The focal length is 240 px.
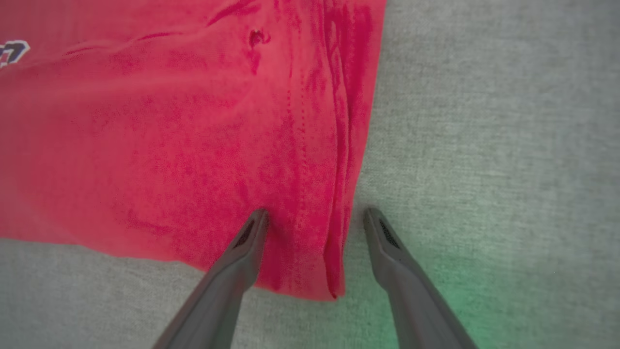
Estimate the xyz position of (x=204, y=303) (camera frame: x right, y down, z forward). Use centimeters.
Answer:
(-2.7, 3.4, 6.2)

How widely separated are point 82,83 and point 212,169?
91 mm

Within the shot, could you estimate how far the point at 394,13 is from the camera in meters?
0.103

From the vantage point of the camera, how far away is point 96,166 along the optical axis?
0.404 ft

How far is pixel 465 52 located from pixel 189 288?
0.160 m

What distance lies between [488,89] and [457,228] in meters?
0.055

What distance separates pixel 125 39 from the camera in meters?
0.118

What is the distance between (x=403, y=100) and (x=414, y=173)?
0.031 m

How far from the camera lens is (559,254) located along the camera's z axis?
82 millimetres

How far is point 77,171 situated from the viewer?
0.411 feet

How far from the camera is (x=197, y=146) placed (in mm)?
110

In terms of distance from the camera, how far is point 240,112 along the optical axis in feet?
0.343

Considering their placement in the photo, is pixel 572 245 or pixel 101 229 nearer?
pixel 572 245

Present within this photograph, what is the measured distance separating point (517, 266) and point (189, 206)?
135mm

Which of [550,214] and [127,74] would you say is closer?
[550,214]

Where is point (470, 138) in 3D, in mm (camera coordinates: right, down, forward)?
(62, -13, 92)

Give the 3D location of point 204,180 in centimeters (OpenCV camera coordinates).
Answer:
(-4.8, 0.4, 10.9)

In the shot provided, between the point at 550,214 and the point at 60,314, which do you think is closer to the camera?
the point at 550,214

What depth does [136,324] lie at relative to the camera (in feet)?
0.394

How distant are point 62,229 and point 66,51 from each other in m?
0.097

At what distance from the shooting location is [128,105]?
11.7cm
